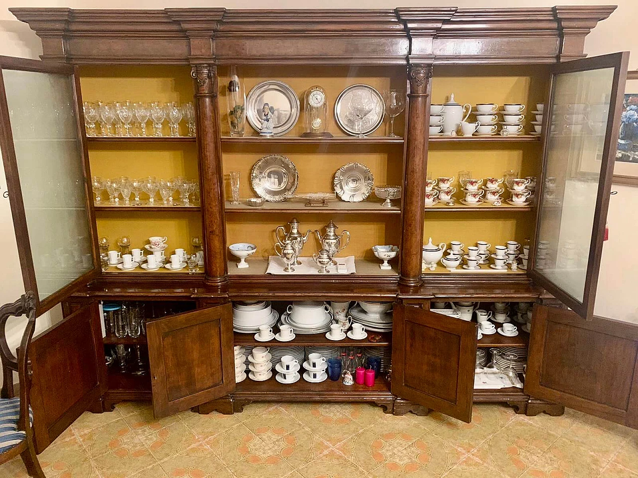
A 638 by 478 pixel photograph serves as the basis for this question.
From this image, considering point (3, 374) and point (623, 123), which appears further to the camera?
point (623, 123)

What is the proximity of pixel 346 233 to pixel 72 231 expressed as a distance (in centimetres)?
171

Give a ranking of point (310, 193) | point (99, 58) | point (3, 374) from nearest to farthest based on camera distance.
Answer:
point (3, 374)
point (99, 58)
point (310, 193)

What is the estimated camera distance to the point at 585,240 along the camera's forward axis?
8.29 ft

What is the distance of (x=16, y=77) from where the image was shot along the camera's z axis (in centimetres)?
237

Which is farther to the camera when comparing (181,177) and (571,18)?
(181,177)

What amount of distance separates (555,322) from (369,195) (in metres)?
1.36

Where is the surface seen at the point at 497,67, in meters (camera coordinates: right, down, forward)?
(1.11, -1.07, 3.01)

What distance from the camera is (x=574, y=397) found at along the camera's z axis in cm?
278

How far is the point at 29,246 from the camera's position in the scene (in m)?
2.34

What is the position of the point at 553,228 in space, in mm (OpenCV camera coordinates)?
(1387, -63, 2865)

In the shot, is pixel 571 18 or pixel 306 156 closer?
pixel 571 18

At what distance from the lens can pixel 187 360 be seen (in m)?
2.79

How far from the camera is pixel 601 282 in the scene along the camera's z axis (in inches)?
125

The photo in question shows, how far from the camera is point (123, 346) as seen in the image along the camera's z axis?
10.9 ft

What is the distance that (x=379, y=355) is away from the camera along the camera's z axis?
3.23 metres

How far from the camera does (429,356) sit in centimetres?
282

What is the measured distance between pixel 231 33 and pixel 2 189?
1739 mm

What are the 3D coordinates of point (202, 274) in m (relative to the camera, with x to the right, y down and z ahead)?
(-0.74, 0.23, 3.08)

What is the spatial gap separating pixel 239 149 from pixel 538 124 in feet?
6.17

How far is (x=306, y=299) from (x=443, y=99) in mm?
1536

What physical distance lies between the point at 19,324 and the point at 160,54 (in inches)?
77.8

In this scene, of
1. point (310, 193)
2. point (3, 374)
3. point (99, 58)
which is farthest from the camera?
point (310, 193)
